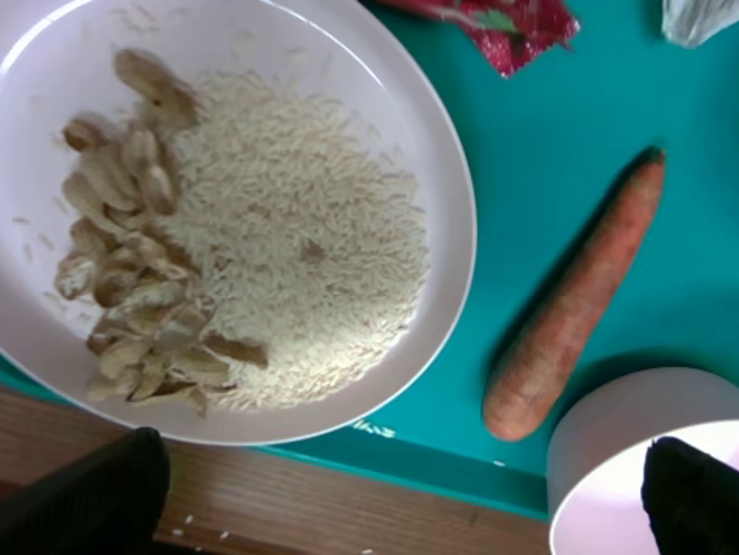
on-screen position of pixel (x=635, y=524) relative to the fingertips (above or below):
Below.
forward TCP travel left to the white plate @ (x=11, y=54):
86 mm.
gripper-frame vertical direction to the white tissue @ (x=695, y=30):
Up.
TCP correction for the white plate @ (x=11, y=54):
114 mm left and 67 mm up.
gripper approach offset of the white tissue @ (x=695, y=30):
95 mm.
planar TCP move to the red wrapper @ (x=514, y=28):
31 mm right and 74 mm up.
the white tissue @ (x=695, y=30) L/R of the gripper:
Right.
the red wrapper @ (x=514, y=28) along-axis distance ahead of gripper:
90 mm.
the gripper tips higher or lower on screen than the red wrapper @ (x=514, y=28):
Lower.
